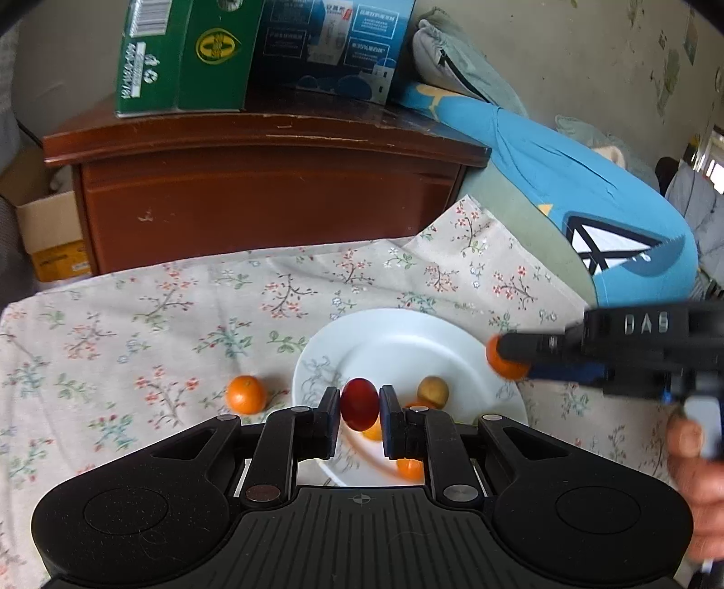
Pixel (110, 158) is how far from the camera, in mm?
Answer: 206mm
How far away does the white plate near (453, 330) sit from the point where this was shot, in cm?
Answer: 33.6cm
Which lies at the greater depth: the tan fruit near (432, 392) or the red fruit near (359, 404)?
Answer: the tan fruit
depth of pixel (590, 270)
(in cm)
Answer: 29.1cm
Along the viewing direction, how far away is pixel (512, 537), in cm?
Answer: 4.5cm
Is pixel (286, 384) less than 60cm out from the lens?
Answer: yes
